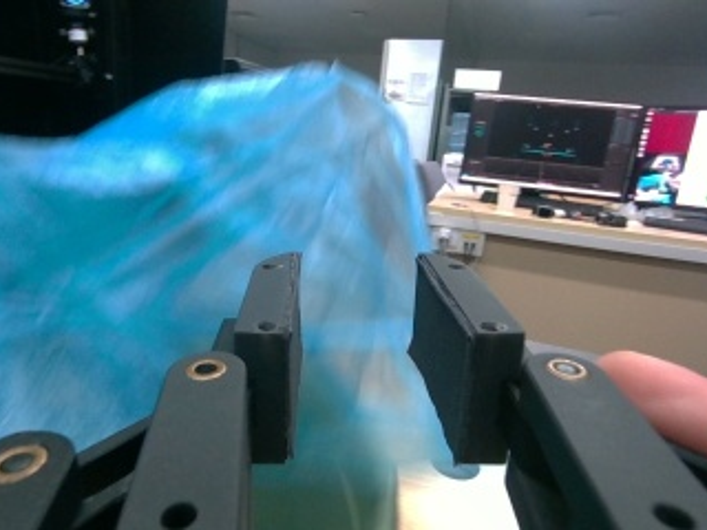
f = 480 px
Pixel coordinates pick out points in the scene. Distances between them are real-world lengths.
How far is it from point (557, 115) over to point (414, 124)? 317.1 centimetres
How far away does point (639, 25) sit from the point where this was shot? 520.4 centimetres
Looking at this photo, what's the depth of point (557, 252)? 157.1 centimetres
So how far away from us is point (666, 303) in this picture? 153.1 centimetres
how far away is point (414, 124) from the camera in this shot 492.2 centimetres
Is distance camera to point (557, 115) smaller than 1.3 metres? no
